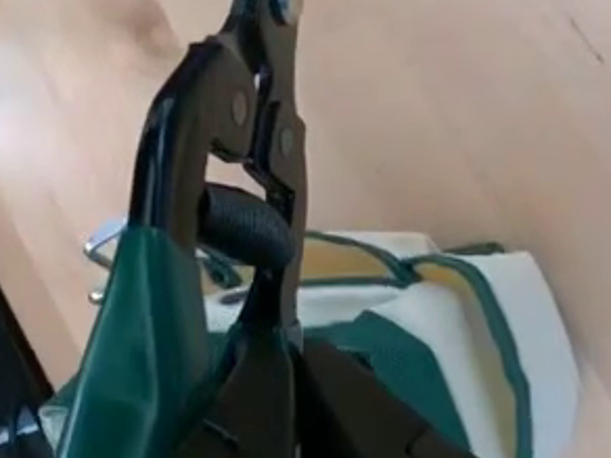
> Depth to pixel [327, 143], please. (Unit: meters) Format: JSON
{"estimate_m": 0.348}
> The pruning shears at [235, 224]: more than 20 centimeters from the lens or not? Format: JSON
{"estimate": false}
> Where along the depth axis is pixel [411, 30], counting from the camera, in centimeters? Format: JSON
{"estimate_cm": 32.2}
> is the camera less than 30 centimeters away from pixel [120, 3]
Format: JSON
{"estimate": false}
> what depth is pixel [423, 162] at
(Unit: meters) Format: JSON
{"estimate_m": 0.329}
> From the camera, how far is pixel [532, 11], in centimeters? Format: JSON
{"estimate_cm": 29.9}
